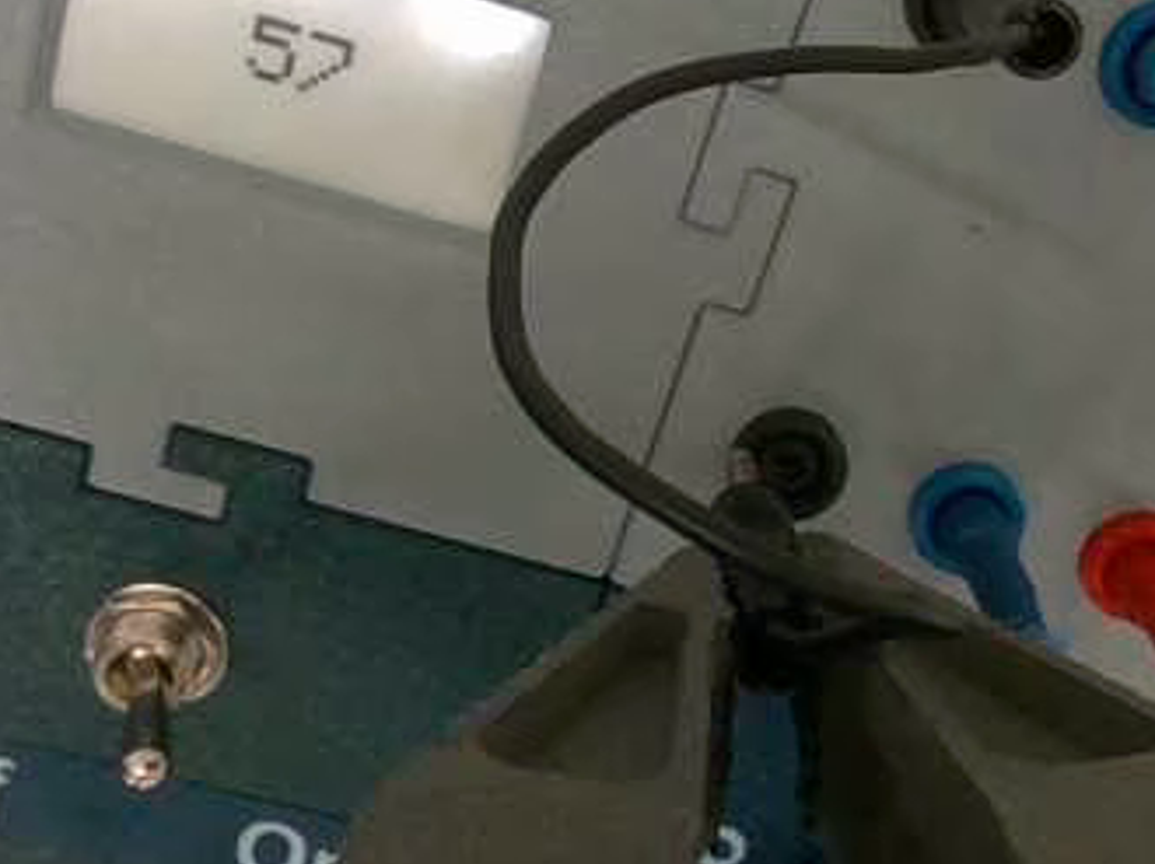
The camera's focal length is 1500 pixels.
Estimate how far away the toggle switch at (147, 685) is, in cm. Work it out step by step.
Real span ≈ 1.4 cm
Edge pixels: (105, 698), (225, 661)
Span in pixels = √((225 − 105)² + (698 − 661)²) = 126 px
Depth = focal length × real span / span in pixels = 1500 × 1.4 / 126 = 16.7 cm
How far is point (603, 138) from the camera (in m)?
0.16
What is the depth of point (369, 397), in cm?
17.1
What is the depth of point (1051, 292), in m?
0.17
